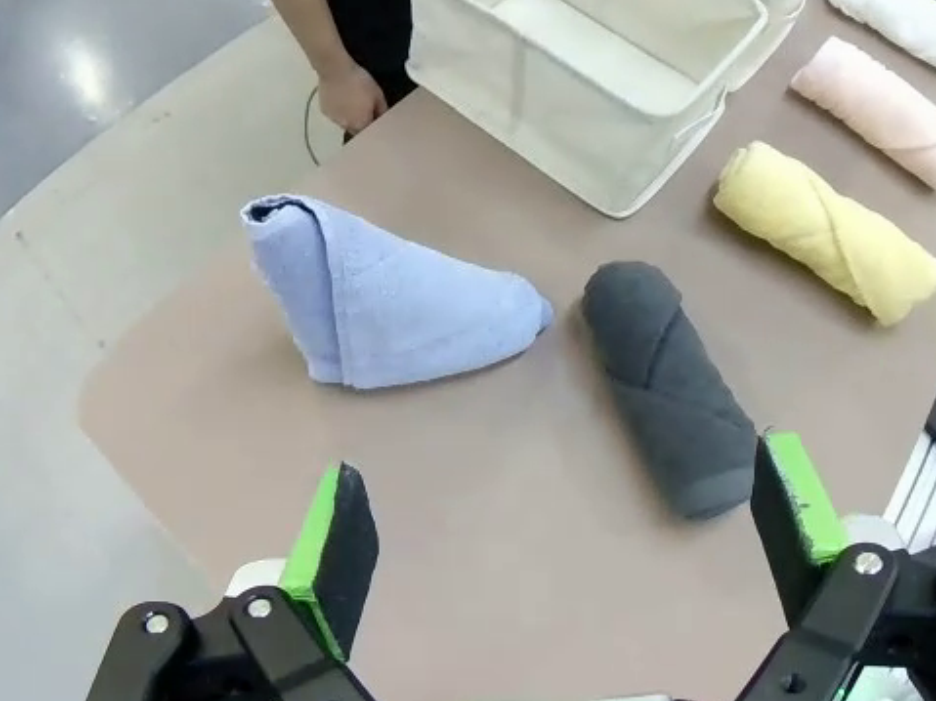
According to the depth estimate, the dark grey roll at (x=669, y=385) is 50 cm from the camera.
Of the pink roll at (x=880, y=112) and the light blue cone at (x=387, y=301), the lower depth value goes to the light blue cone.
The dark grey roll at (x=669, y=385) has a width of 8 cm.
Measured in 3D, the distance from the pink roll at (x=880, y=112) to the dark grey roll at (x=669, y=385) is 44 cm.
